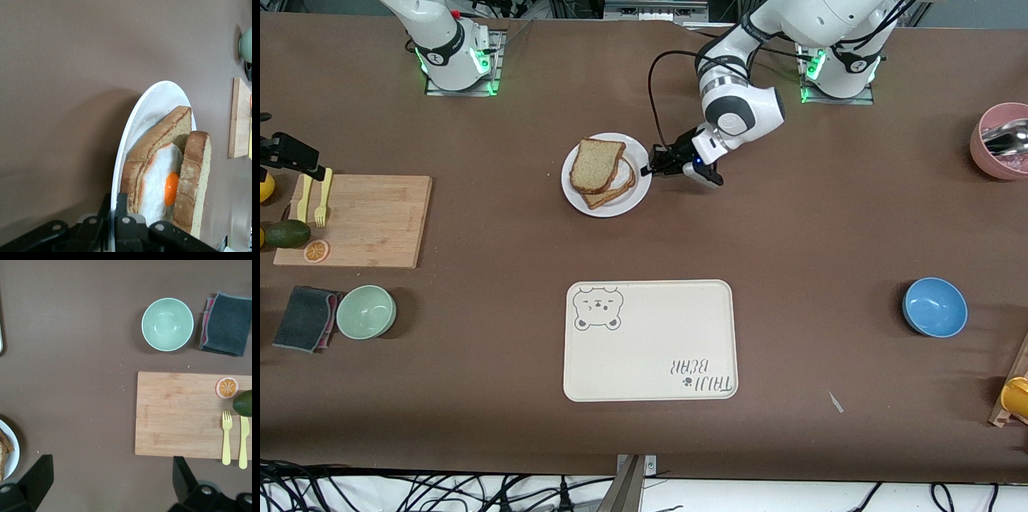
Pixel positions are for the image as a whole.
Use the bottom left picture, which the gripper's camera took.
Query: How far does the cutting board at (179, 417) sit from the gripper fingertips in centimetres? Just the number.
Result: 41.4
